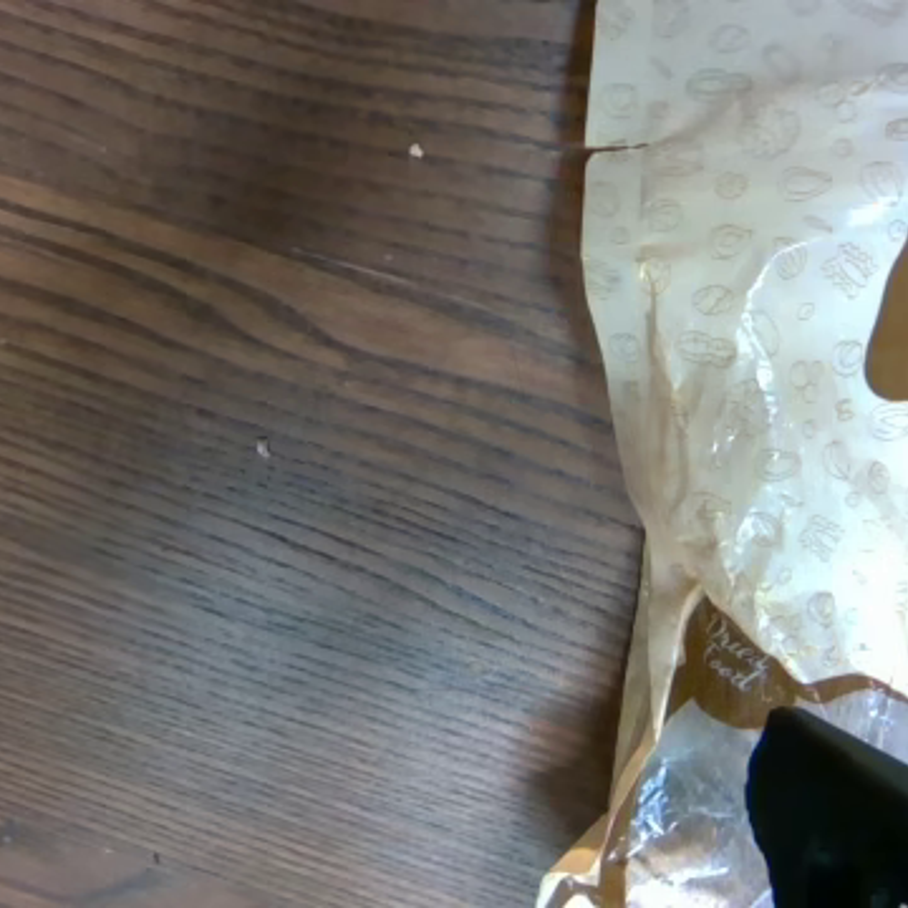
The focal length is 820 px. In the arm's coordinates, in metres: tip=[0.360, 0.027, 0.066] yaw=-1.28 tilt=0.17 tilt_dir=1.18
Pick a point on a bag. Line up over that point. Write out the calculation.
Bag: pixel (871, 230)
Where the gripper would land: (396, 502)
Error right in the image: about 0.066 m
Error up in the image: about 0.056 m
Image right, in the arm's axes = (cos(yaw), sin(yaw)) = (cos(-1.28), sin(-1.28)) = (0.287, -0.958)
Image up, in the arm's axes = (-sin(yaw), cos(yaw)) = (0.958, 0.287)
Move = error right * image right + error up * image up = 0.066 * (0.287, -0.958) + 0.056 * (0.958, 0.287) = (0.073, -0.047) m
Goal = tip + move = (0.360, 0.027) + (0.073, -0.047) = (0.433, -0.020) m
Length of the move = sqrt(0.073^2 + (-0.047)^2) = 0.087 m
Already lined up (within 0.02 m)? 0.087 >= 0.02, so no
